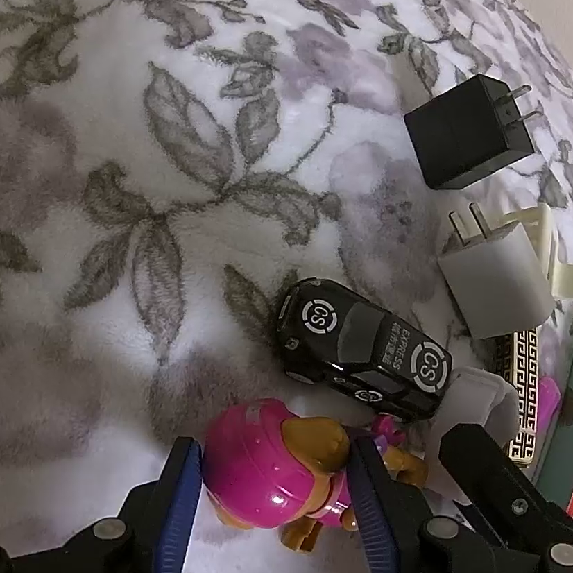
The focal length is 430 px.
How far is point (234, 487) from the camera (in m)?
0.109
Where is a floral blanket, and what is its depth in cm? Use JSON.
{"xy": [42, 127], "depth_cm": 11.8}
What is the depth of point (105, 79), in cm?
12.7
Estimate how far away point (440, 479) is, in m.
0.144
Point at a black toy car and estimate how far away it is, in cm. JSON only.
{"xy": [339, 340], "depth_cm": 13.9}
